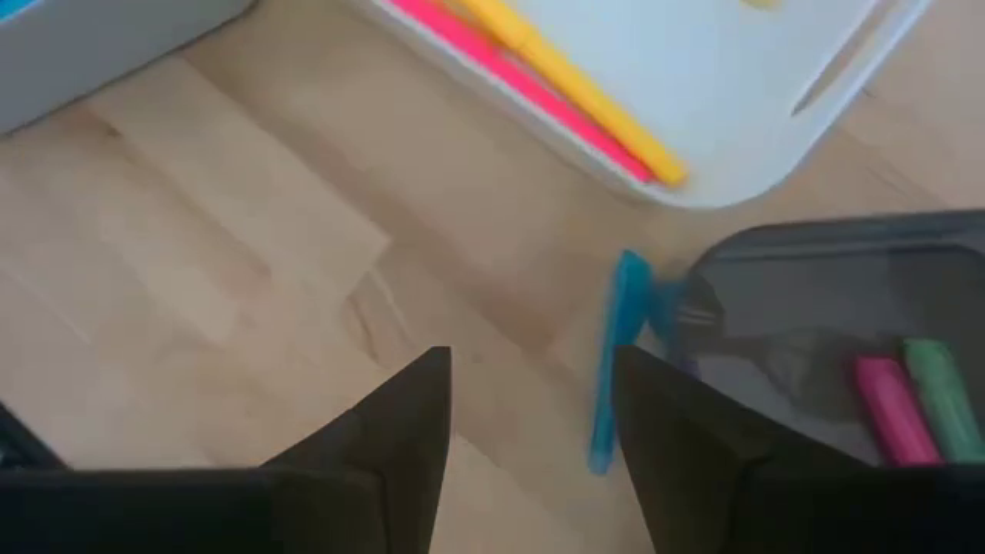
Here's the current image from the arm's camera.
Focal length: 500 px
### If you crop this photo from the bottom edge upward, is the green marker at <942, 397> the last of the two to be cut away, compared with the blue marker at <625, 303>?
No.

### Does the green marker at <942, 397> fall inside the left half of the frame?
No.

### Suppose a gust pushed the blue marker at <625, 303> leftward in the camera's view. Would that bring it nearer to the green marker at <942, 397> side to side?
No.

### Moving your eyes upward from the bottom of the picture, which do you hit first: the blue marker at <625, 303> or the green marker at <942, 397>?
The green marker.

